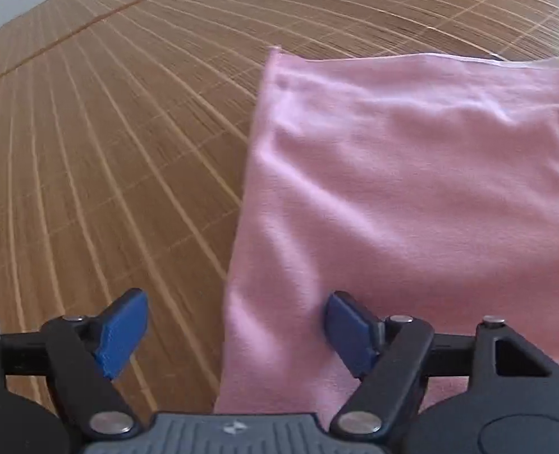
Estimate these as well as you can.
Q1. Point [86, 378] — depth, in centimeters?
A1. 7.3

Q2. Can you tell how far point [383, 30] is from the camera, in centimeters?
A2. 33.1

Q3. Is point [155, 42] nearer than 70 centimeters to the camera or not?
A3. yep

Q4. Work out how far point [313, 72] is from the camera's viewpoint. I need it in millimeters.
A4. 249

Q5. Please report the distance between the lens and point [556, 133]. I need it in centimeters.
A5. 17.2

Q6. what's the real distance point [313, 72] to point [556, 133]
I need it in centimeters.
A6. 14.9

